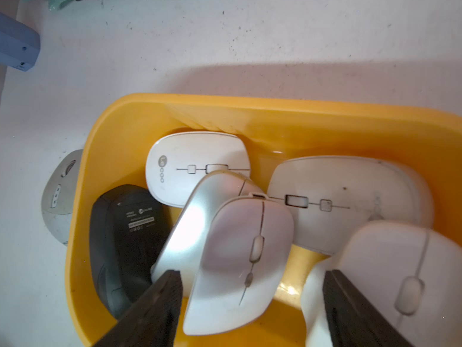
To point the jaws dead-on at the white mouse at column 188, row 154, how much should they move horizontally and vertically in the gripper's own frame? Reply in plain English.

Aligning the claw with the white mouse at column 188, row 154 in the tool frame takes 5.9 cm left and 2.3 cm up.

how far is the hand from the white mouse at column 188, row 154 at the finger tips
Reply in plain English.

The white mouse at column 188, row 154 is located 11.0 cm from the end effector's fingertips.

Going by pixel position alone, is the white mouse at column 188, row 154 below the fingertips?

No.

